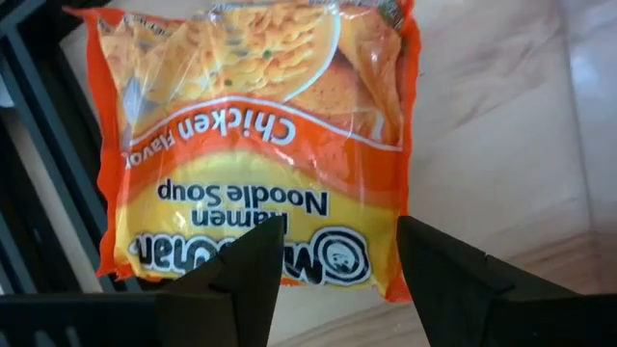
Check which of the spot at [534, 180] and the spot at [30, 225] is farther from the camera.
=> The spot at [30, 225]
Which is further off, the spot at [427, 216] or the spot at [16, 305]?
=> The spot at [427, 216]
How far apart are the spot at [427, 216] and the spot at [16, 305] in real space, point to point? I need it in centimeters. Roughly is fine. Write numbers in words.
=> Thirteen centimetres
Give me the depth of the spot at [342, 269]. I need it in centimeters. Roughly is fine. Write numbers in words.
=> Eleven centimetres
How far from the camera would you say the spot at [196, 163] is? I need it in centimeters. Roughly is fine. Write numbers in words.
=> Twelve centimetres
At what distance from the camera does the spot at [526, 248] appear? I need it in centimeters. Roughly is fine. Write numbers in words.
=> Twelve centimetres
